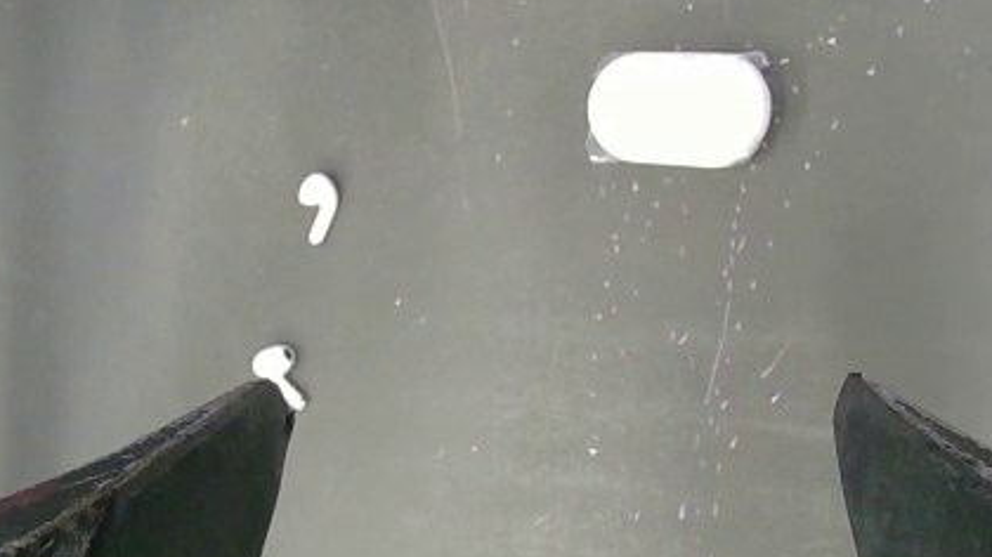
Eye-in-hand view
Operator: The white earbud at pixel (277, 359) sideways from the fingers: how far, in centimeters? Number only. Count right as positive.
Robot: -13.7
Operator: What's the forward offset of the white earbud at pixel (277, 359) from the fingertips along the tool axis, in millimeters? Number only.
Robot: 164
